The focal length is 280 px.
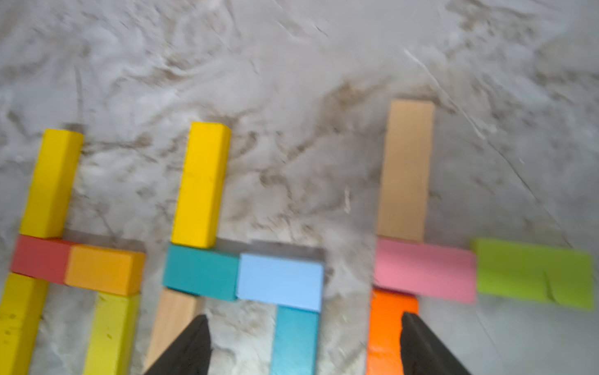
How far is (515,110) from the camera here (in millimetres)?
186

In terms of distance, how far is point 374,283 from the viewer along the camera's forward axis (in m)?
0.194

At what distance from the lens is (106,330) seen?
220 mm

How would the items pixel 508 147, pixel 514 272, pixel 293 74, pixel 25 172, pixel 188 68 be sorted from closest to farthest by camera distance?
pixel 514 272 → pixel 508 147 → pixel 293 74 → pixel 188 68 → pixel 25 172

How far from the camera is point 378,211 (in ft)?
0.652

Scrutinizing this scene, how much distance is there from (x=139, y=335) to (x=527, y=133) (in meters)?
0.321

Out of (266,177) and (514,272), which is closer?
(514,272)

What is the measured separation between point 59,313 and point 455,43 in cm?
38.5

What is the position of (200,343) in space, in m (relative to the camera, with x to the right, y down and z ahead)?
(-0.031, 0.045, 0.090)

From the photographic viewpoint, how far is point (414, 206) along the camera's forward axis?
18.1 centimetres

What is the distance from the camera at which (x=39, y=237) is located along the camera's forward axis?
245 millimetres

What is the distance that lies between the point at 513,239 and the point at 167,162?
0.267 m

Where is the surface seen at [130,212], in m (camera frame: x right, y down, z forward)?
(-0.146, 0.020, 0.244)

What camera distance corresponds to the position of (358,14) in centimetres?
21.9

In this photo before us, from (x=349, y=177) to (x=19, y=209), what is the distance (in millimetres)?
313

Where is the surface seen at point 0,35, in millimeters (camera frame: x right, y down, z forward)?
(-335, -160, 309)

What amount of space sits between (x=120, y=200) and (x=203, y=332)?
203 millimetres

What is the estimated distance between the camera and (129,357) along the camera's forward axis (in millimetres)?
226

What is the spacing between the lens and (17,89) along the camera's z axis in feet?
0.960

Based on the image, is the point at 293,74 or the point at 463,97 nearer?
the point at 463,97

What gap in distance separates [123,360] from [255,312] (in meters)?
0.108

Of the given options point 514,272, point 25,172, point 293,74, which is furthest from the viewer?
point 25,172

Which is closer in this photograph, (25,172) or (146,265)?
(146,265)
